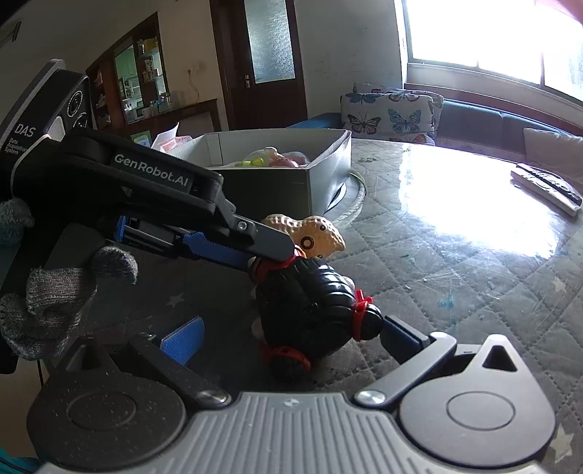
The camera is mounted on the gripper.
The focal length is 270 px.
1. What depth does the camera see the point at (362, 415) at?
5.0 centimetres
2. Does the point at (313, 231) fall at a range of less than 10 centimetres from the camera? True or false?
false
3. What's the camera depth reading for the point at (234, 56)?
203.8 centimetres
4. Estimate the camera's range to the point at (318, 356).
14.2 centimetres
5. Quick one: depth of the point at (271, 414)?
5.1 centimetres
6. Which lies at the greater depth: the point at (433, 54) or the point at (145, 264)?
the point at (433, 54)
